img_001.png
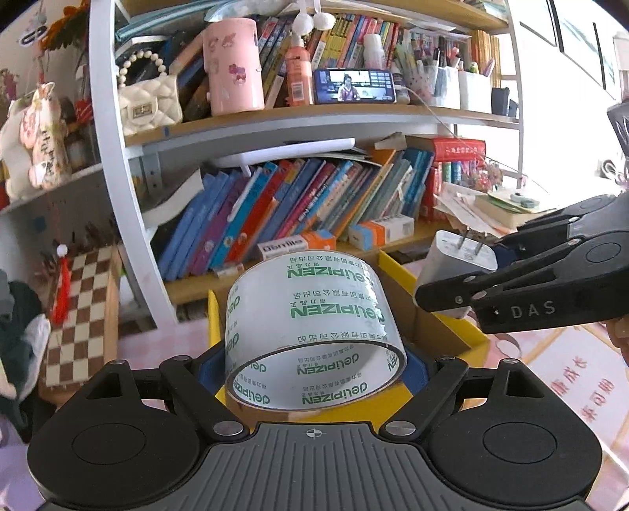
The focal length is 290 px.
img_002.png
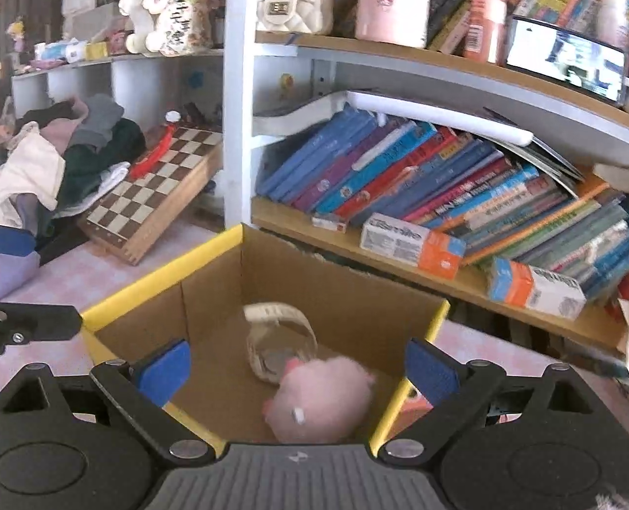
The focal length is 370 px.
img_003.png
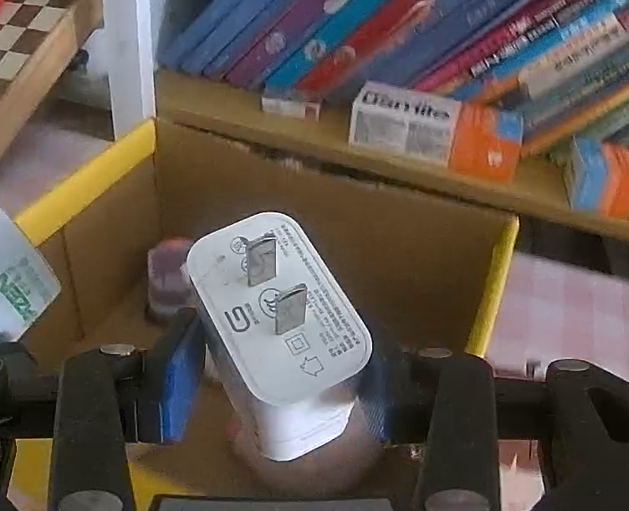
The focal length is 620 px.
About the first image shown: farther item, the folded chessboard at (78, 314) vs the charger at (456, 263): The folded chessboard.
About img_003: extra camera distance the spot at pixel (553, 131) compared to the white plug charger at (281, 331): 39.2cm.
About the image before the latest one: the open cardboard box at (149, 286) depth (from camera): 30.5cm.
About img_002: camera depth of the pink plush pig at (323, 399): 26.2cm.
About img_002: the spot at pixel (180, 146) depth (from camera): 59.5cm.
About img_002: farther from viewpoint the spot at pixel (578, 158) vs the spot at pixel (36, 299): The spot at pixel (578, 158).
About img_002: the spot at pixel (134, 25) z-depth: 44.3cm.
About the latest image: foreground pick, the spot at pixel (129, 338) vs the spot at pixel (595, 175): The spot at pixel (129, 338).
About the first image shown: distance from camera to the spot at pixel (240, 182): 51.5cm.
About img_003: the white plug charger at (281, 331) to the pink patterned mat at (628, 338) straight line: 39.5cm.
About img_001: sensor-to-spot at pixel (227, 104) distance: 37.3cm.
